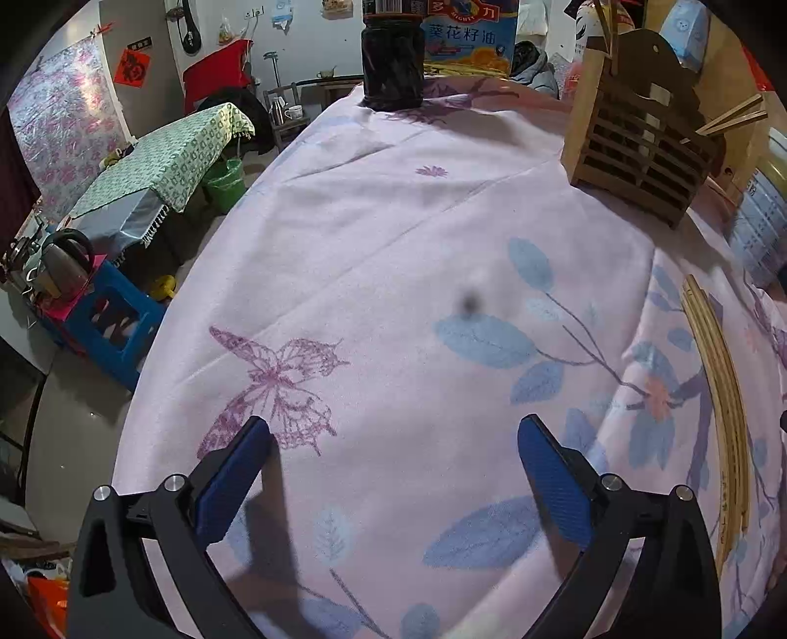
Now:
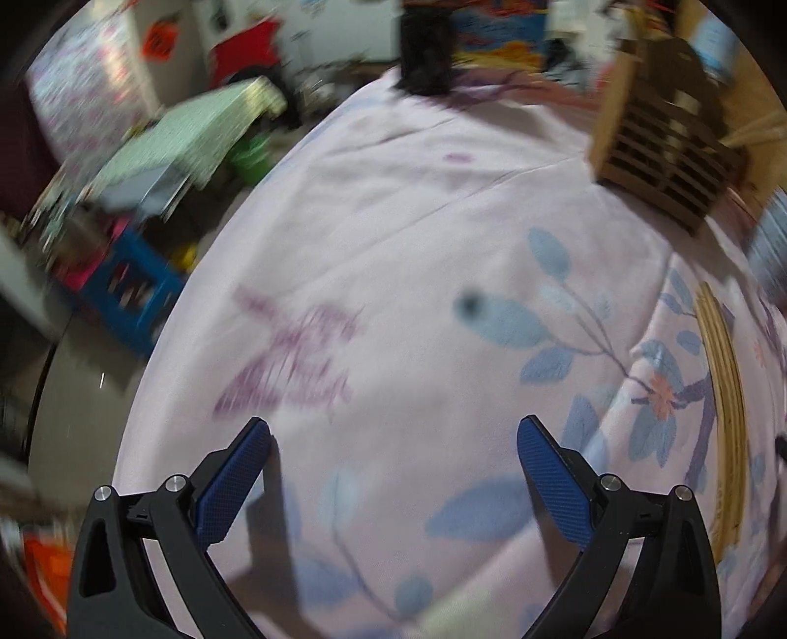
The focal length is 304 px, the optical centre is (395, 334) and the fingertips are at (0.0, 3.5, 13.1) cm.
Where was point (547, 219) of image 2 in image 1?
[526, 228]
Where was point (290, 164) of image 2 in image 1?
[262, 187]
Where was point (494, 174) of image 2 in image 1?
[469, 185]
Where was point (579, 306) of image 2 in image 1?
[566, 316]
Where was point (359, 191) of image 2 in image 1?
[333, 212]
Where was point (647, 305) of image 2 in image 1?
[634, 307]
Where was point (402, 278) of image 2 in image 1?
[382, 302]
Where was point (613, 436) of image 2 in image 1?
[611, 446]
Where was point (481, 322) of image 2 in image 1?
[467, 343]
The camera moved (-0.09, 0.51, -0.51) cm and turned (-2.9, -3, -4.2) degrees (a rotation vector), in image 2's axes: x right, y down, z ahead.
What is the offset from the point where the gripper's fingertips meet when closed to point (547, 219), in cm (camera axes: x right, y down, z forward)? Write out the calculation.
In image 1: (526, 228)
Lens distortion: too large to triangulate
Depth ~ 17.7 cm
Right of the camera ~ 10.3 cm
Down from the camera ~ -7.8 cm
Offset = (right, down, depth) - fingertips = (10.3, -7.8, 17.7) - (0.0, 3.5, 13.1) = (10.3, -11.3, 4.6) cm
Would closing now pinch that exact spot? no
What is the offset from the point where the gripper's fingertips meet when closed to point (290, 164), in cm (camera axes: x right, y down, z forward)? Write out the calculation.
In image 1: (262, 187)
Lens distortion: too large to triangulate
Depth ~ 19.7 cm
Right of the camera ~ -8.1 cm
Down from the camera ~ -13.1 cm
Offset = (right, down, depth) - fingertips = (-8.1, -13.1, 19.7) - (0.0, 3.5, 13.1) = (-8.1, -16.6, 6.6) cm
Would closing now pinch that exact spot? no
